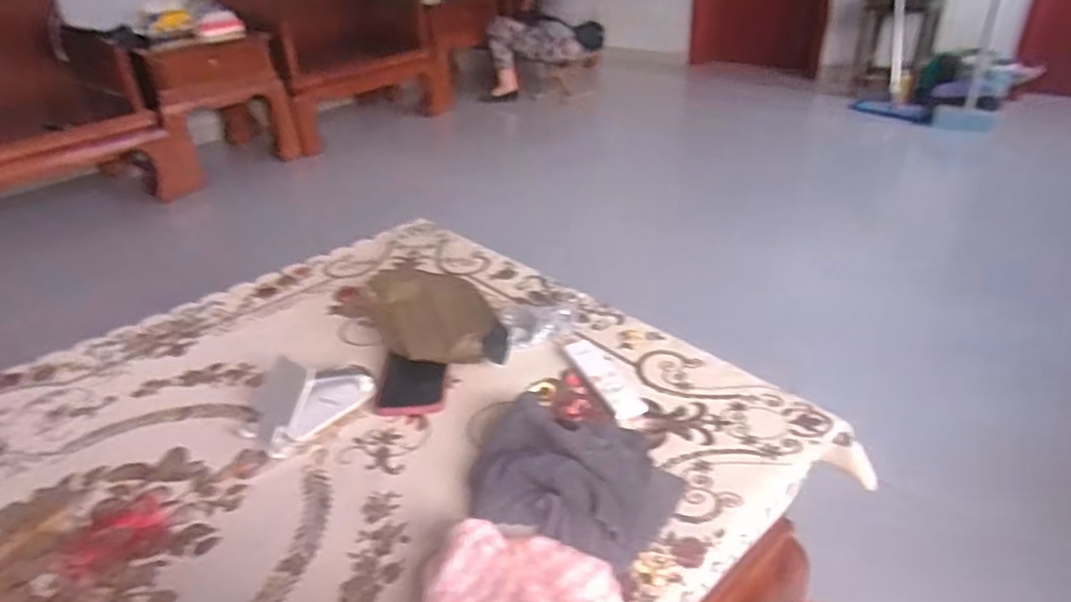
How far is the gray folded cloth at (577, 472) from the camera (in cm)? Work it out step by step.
Edges: (482, 440), (672, 513)
Real size ≈ 19.4 cm
Size in the image = √((672 - 482)² + (513 - 440)²) = 204 px
Focal length ≈ 660 px
Depth = focal length · real size / size in the image = 660 · 19.4 / 204 = 62.8 cm
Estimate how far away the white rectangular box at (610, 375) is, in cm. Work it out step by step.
Edges: (575, 338), (639, 417)
Real size ≈ 11.8 cm
Size in the image = √((639 - 575)² + (417 - 338)²) = 102 px
Depth = focal length · real size / size in the image = 660 · 11.8 / 102 = 76.4 cm
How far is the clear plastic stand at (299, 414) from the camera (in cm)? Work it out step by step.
Edges: (248, 438), (356, 366)
Real size ≈ 14.3 cm
Size in the image = √((356 - 248)² + (438 - 366)²) = 130 px
Depth = focal length · real size / size in the image = 660 · 14.3 / 130 = 72.6 cm
